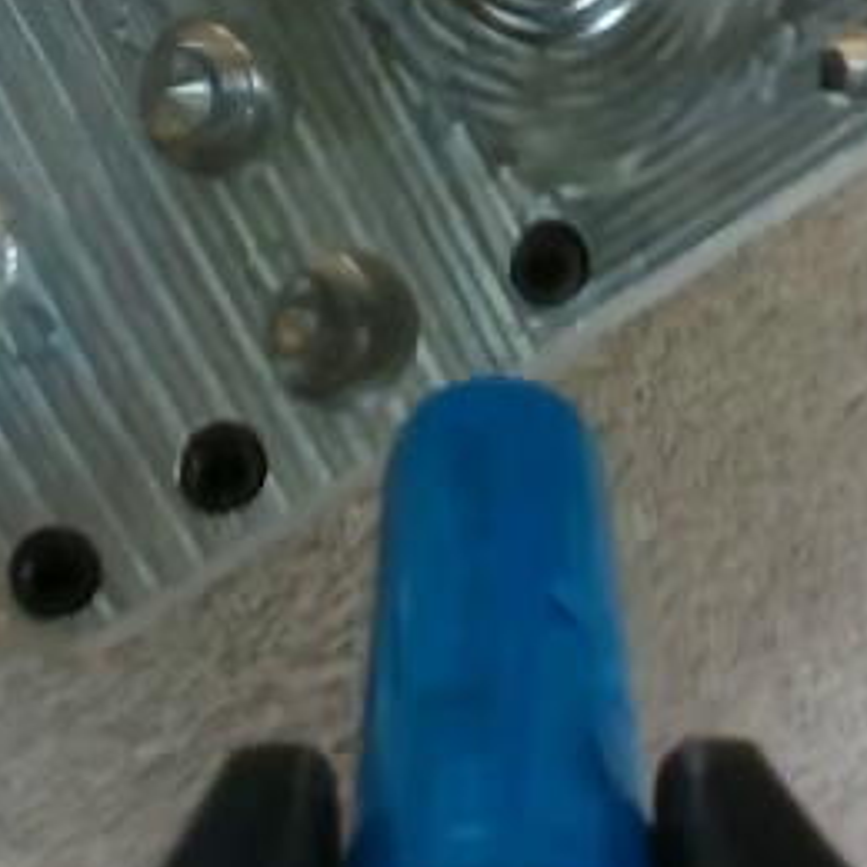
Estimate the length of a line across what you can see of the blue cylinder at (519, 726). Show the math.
Real span ≈ 1.5 cm
Endpoints: (365, 726), (635, 726)
Span in pixels = 635 - 365 = 270 px
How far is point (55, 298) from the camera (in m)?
0.222
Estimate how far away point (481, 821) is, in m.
0.097
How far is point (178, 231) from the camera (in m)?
0.226
